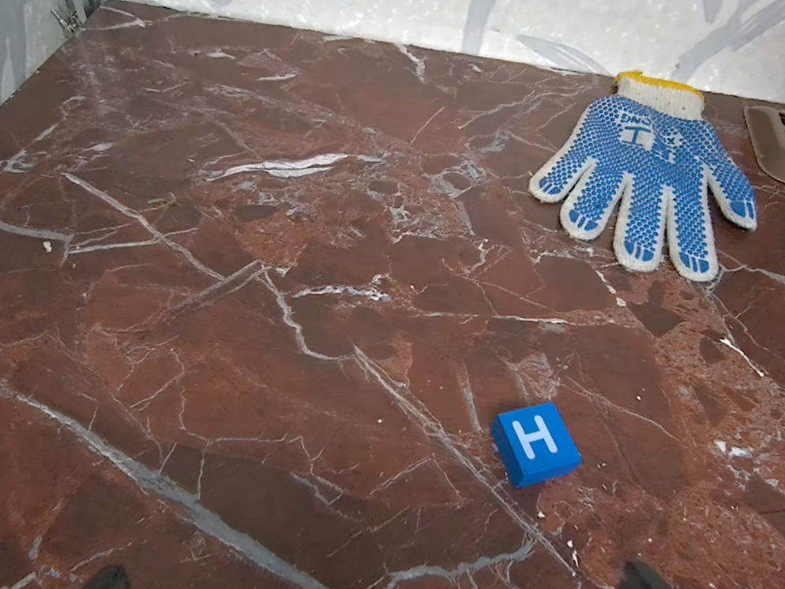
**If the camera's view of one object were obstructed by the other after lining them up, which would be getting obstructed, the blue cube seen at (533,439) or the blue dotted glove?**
the blue dotted glove

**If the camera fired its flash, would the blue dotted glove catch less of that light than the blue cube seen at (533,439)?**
yes

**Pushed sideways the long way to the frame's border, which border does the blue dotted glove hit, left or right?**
left

